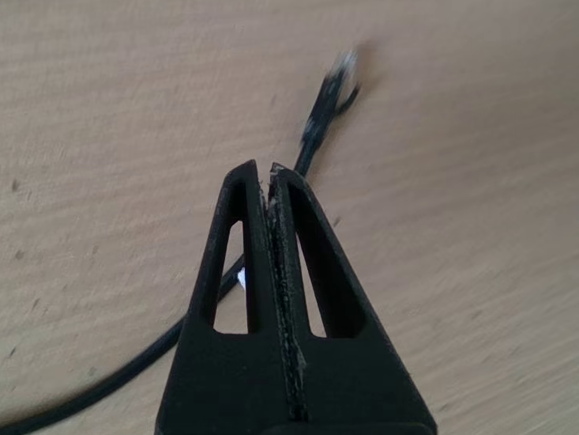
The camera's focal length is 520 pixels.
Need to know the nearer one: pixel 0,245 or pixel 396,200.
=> pixel 0,245
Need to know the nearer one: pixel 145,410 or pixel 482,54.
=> pixel 145,410
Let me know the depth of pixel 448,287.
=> ~20.3 centimeters
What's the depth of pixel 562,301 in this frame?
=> ~22.2 centimeters
